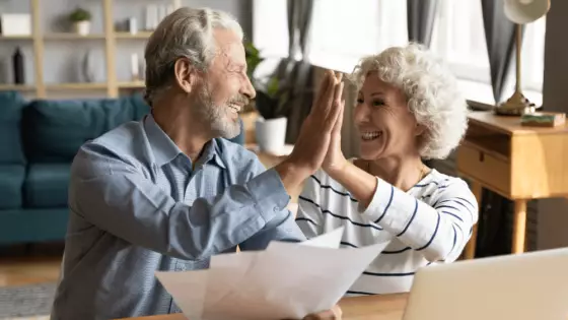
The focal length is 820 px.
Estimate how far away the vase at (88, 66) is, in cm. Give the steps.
Edge pixels: (86, 50), (90, 82)
Physical size ~ 30.1 cm
Size in the image = sqrt((90 - 86)**2 + (82 - 50)**2) = 32 px
Depth = focal length * physical size / size in the image = 820 * 30.1 / 32 = 771.3 cm
